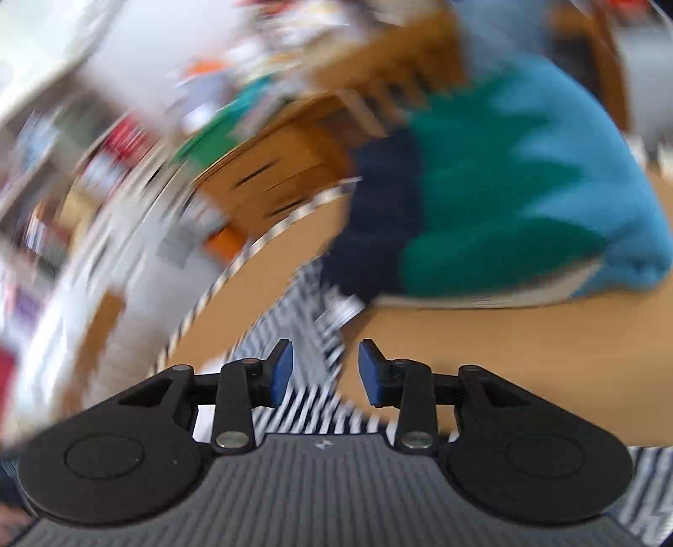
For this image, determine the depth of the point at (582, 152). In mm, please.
169
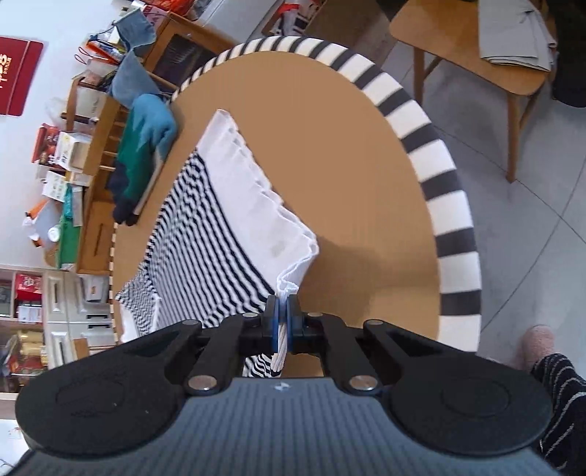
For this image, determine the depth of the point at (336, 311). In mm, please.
238
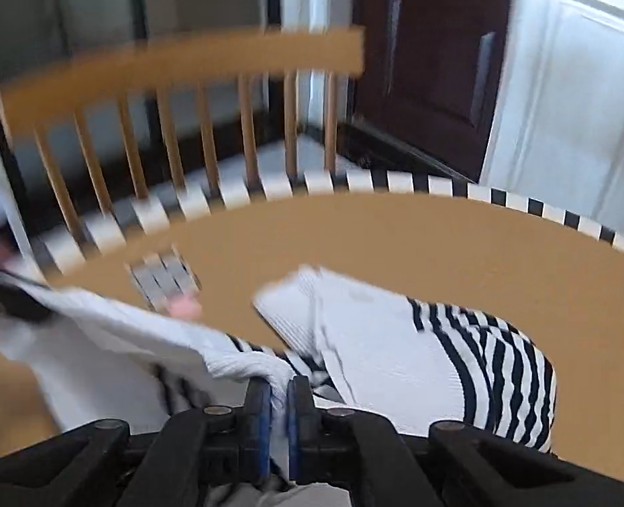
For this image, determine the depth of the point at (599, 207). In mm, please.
1097
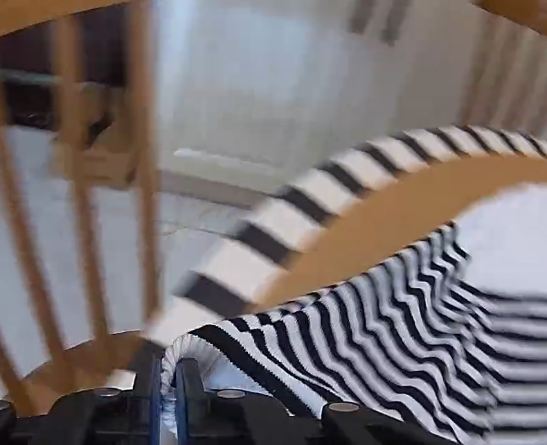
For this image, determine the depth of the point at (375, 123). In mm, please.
1228
